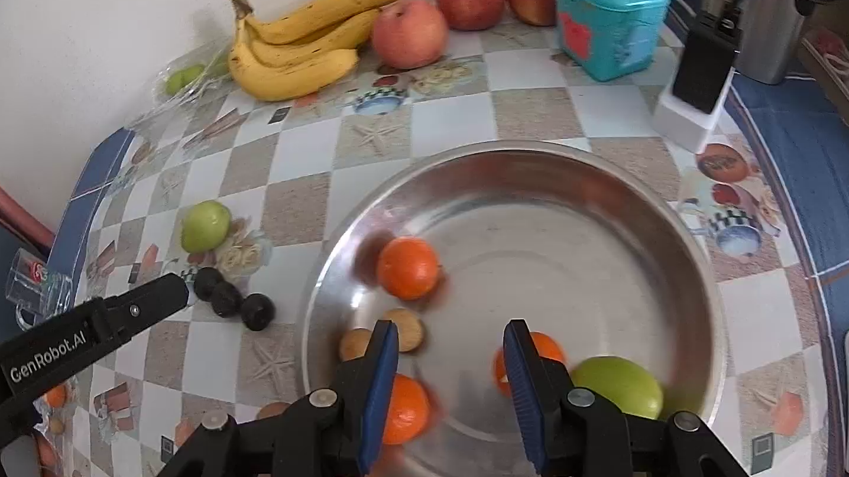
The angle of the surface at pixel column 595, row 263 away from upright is 85°.
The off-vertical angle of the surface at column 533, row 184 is 34°.
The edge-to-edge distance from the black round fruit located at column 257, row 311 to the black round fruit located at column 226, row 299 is 13 mm.
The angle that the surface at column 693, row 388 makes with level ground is 63°.
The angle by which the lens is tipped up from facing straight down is 30°.
